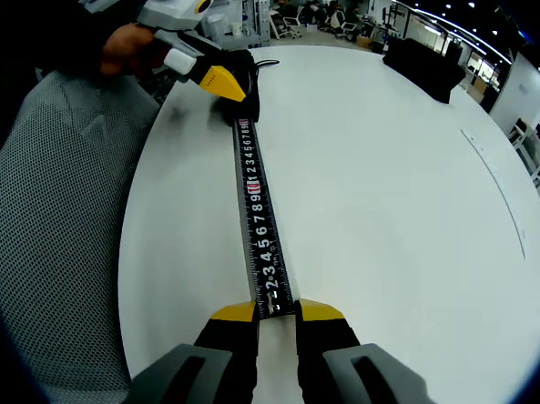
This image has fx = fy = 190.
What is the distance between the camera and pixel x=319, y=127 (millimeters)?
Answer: 215 millimeters
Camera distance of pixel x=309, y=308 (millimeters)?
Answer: 91 millimeters
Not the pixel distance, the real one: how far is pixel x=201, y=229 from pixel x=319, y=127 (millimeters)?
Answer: 173 millimeters
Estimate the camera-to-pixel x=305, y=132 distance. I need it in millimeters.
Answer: 211 millimeters
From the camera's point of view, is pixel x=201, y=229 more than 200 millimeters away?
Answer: no
